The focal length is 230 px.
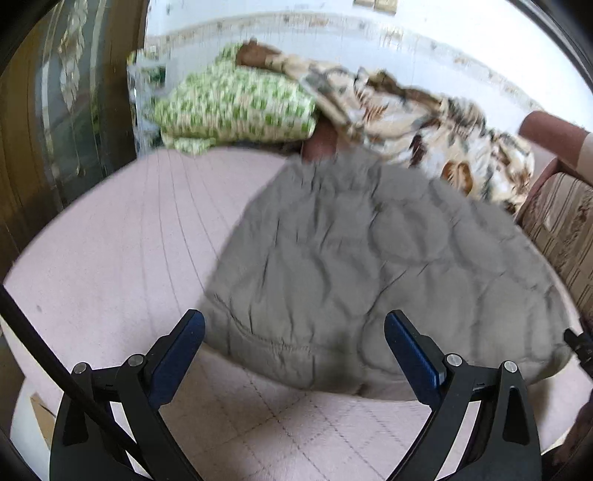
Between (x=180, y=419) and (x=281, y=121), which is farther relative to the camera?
(x=281, y=121)

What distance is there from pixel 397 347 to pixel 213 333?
13.5 cm

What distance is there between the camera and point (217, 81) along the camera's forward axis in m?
0.53

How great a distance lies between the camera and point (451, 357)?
2.49 inches

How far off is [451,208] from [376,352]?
22.4 centimetres

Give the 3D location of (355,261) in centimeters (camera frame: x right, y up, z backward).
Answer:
(5.0, -1.2, -18.6)

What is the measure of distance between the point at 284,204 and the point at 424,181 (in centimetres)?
19.9

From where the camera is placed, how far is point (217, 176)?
497mm

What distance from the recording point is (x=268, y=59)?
0.52 meters

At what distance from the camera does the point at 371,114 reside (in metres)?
0.55

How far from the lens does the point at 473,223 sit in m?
0.24

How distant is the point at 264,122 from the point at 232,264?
0.48m

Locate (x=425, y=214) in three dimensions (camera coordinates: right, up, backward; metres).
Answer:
(0.147, 0.037, -0.229)

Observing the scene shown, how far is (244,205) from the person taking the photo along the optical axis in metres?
0.40

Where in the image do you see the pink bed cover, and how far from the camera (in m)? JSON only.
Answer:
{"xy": [111, 259], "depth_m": 0.258}

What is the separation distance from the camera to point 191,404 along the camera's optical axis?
5.79 inches

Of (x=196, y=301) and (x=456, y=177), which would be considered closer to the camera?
(x=196, y=301)

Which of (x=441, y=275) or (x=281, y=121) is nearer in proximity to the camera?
(x=441, y=275)
